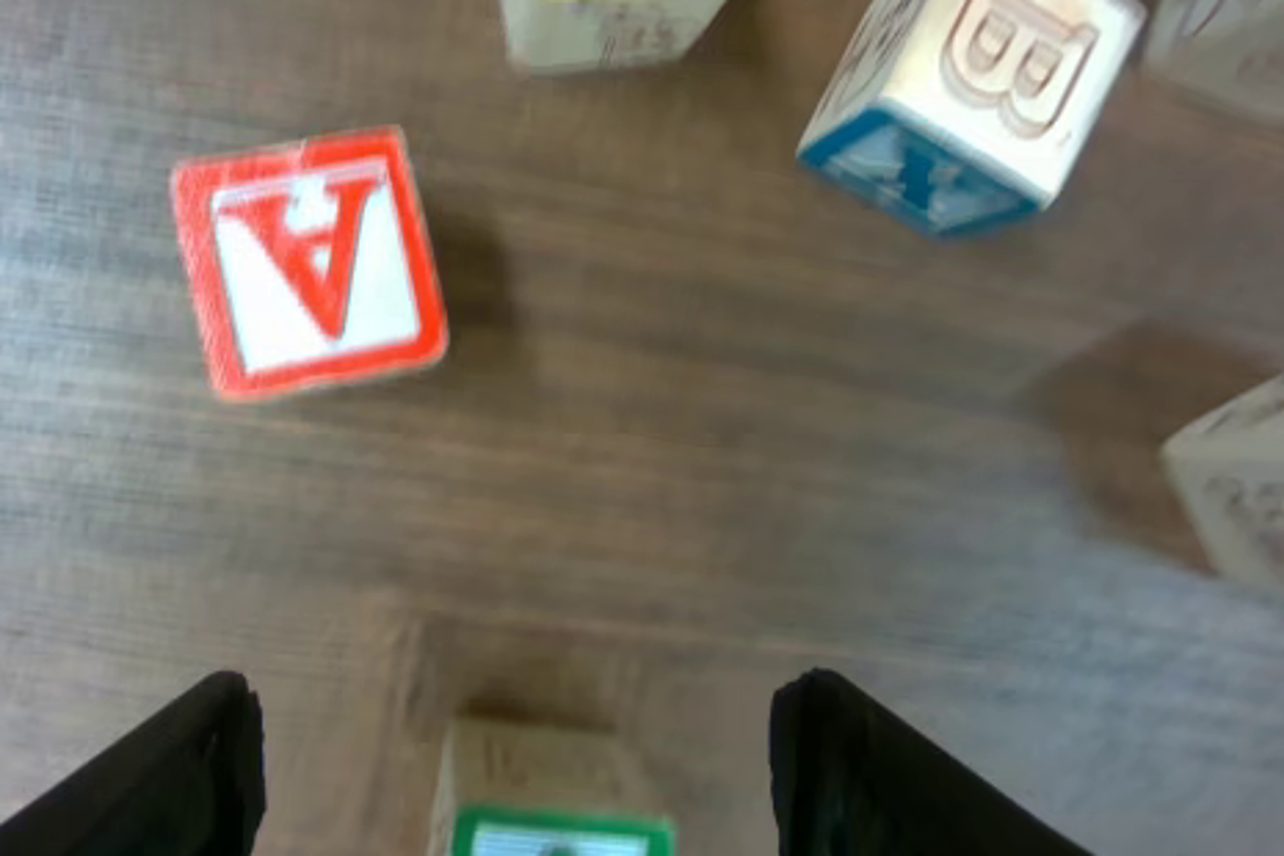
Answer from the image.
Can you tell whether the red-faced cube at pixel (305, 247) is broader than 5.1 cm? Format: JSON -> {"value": false}
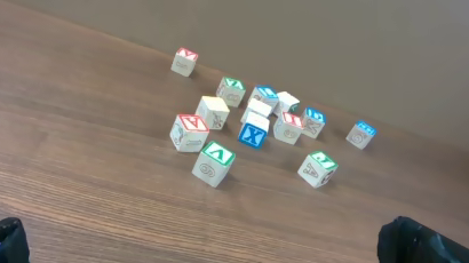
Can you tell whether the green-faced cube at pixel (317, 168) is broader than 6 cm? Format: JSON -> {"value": false}
